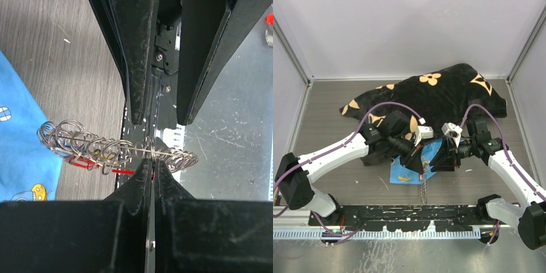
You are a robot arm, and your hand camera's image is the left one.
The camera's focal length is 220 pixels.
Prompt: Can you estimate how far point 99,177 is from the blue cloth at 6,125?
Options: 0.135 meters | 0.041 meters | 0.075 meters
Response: 0.135 meters

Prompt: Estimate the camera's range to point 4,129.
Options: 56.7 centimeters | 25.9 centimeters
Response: 25.9 centimeters

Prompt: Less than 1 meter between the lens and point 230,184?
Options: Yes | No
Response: Yes

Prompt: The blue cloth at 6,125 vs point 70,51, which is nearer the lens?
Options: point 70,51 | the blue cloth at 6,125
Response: the blue cloth at 6,125

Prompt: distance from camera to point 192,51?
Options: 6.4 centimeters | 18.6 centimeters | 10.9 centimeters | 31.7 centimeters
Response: 10.9 centimeters

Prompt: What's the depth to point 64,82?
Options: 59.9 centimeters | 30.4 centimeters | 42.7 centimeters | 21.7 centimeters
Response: 30.4 centimeters

